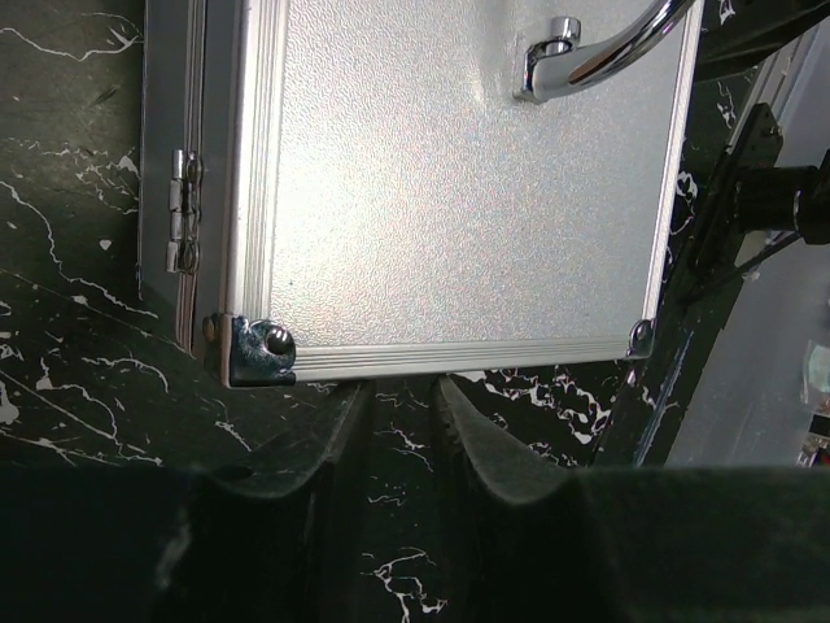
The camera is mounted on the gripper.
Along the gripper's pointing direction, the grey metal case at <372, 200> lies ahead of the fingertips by 2 centimeters.
